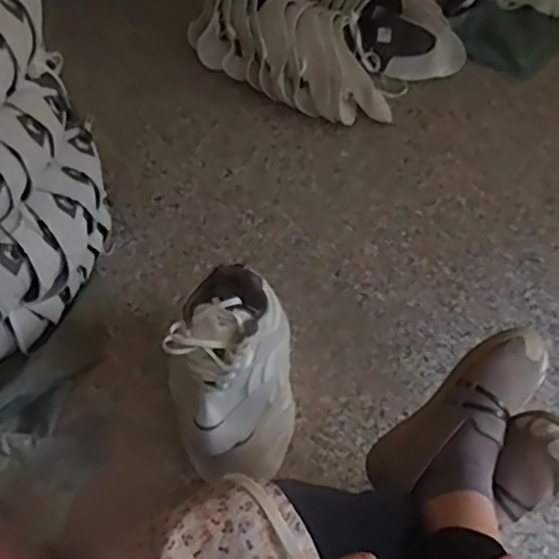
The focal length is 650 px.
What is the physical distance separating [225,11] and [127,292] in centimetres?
61.4

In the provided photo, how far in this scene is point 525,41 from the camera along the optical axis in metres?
1.350

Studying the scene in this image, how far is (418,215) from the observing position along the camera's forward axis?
1093 mm

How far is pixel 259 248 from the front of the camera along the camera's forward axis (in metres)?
1.055

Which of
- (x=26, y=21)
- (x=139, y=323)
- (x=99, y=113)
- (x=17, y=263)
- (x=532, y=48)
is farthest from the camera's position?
(x=532, y=48)

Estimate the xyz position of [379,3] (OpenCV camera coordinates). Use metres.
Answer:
(0.195, -0.539, 1.258)

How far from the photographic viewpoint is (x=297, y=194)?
1124 millimetres

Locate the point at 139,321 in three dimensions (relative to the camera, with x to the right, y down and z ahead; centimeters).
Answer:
(-21.2, 6.3, 98.3)

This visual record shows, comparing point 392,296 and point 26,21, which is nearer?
point 26,21

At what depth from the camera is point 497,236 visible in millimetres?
1074

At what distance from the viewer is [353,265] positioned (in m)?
1.032

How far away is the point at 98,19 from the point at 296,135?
0.512 meters

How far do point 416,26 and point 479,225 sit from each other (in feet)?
1.446

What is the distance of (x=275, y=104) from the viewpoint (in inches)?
48.57

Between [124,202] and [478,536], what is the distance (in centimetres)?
75.9

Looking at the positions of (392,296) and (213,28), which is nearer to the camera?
(392,296)

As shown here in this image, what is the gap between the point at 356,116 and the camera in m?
1.224

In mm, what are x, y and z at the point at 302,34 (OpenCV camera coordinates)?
(41, -448, 1174)

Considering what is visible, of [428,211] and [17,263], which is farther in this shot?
[428,211]

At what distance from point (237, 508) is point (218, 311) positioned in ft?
1.265

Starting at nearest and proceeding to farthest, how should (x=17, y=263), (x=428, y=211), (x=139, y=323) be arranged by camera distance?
(x=17, y=263) < (x=139, y=323) < (x=428, y=211)

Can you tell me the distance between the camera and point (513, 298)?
1.001 metres

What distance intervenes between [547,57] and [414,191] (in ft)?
1.589
